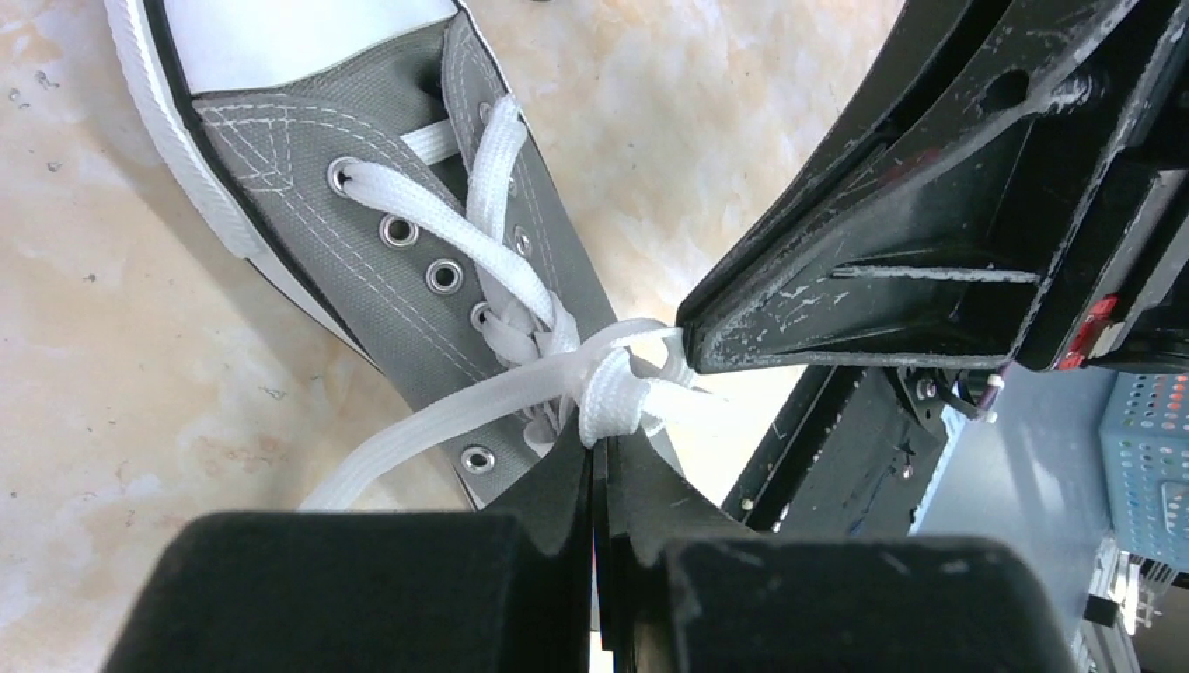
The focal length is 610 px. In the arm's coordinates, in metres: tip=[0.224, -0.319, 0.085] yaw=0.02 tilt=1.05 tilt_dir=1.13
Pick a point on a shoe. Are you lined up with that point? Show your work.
Shoe: at (328, 108)
Spot straight below the gripper: (476, 397)
Error right in the image ≈ -0.059 m
Error up in the image ≈ 0.069 m
Image right, in the arm's axes = (cos(yaw), sin(yaw)) = (cos(0.02), sin(0.02)) = (1.000, 0.020)
Image up, in the arm's axes = (-sin(yaw), cos(yaw)) = (-0.020, 1.000)
Move = error right · image right + error up · image up = -0.059 · (1.000, 0.020) + 0.069 · (-0.020, 1.000) = (-0.060, 0.068) m
Goal = tip + move = (0.224, -0.319) + (-0.060, 0.068) = (0.164, -0.251) m
Length of the move = √((-0.060)² + 0.068²) = 0.091 m
Lined up (within 0.02 m)? 0.091 ≥ 0.02, so no
